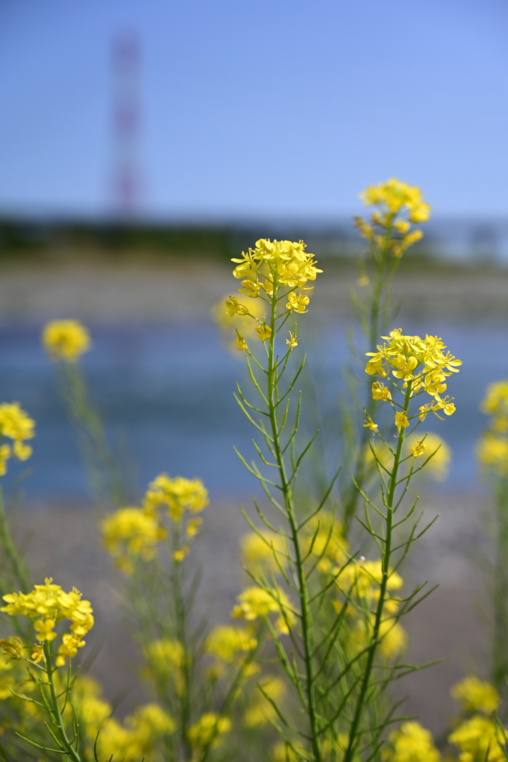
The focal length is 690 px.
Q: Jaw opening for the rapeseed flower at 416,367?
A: 59 mm, roughly.
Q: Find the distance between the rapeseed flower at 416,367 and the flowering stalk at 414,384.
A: Around 11 mm.
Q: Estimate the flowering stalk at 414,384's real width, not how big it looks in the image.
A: About 55 mm across.
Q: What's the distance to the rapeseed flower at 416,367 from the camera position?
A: The camera is 420 mm from the rapeseed flower at 416,367.
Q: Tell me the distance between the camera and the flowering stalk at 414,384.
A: Around 423 mm.
